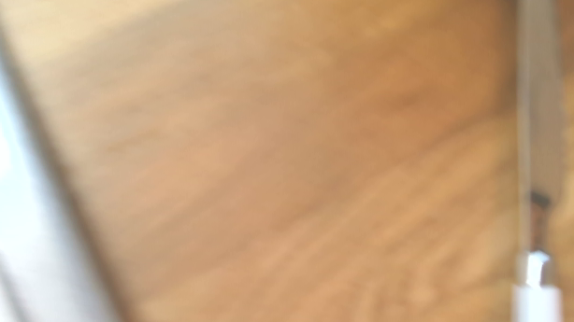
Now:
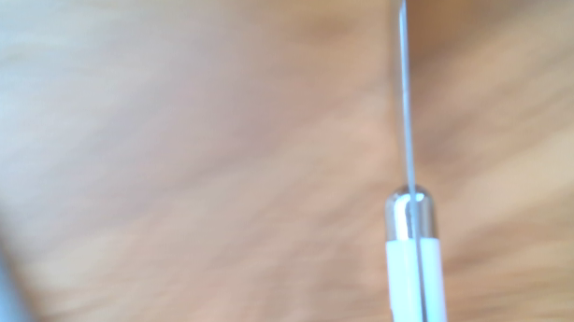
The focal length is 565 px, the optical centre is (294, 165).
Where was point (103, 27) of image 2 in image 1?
[216, 112]
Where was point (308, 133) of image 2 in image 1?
[383, 186]
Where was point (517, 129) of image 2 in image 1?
[544, 174]
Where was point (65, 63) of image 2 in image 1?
[187, 141]
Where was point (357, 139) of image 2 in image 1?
[421, 189]
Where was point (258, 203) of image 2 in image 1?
[347, 244]
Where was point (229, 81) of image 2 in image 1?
[318, 149]
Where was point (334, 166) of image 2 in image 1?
[405, 211]
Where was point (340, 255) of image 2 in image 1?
[415, 281]
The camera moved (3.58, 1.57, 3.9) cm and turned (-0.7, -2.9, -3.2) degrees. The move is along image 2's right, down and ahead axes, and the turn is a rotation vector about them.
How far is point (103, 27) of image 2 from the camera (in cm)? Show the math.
In image 1: (216, 112)
Lens distortion: small
With the camera's turn undone = (216, 112) rotated by (0.7, 2.9, 3.2) degrees = (248, 102)
Shift in x = 248 − 103 = 145 px
Pixels from centre = 248 − 294 = -46 px
Depth = (focal length × move right − pixels from centre × move ahead) ÷ shift = (565 × 3.58 − (-46) × 3.9) ÷ 145 = (2022.7 − (-179.4)) ÷ 145 = 2202.1 ÷ 145 = 15.2 cm
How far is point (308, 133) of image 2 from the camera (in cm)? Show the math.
In image 1: (383, 186)
Lens distortion: small
With the camera's turn undone = (383, 186) rotated by (0.7, 2.9, 3.2) degrees = (411, 185)
Shift in x = 411 − 308 = 103 px
Pixels from centre = 411 − 294 = 117 px
Depth = (focal length × move right − pixels from centre × move ahead) ÷ shift = (565 × 3.58 − 117 × 3.9) ÷ 103 = (2022.7 − 456.3) ÷ 103 = 1566.4 ÷ 103 = 15.2 cm
